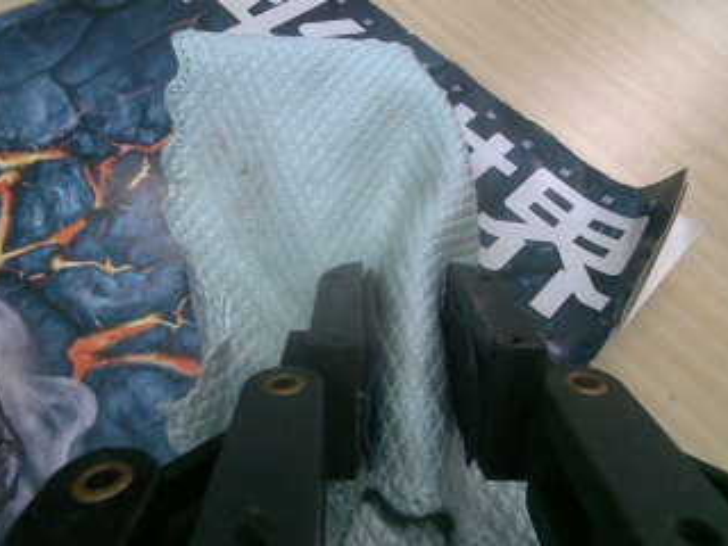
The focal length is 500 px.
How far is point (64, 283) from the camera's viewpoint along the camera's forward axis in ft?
0.362

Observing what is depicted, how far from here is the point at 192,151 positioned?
0.353 ft

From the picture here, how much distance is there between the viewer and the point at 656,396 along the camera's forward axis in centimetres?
13.4

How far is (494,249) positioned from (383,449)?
73mm

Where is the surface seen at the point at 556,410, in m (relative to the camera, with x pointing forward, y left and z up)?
(0.062, -0.024, -0.017)

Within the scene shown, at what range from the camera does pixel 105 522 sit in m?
0.048

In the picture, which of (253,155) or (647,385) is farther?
(647,385)

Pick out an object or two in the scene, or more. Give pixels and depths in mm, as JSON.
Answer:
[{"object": "cover", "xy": [17, 171], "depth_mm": 121}, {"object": "cloth", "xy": [319, 171], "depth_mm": 107}]

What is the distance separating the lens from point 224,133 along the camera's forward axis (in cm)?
11.0

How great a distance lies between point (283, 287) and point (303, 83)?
0.050m

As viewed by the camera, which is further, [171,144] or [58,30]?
[58,30]

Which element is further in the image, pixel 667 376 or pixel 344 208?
pixel 667 376

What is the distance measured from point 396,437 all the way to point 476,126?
0.109 m

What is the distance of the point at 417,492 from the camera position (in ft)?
0.258

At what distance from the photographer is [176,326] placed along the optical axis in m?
0.108

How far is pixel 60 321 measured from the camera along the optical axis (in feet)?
0.350

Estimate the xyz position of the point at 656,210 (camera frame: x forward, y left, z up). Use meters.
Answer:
(0.145, -0.086, 0.018)

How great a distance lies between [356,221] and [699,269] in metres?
0.123
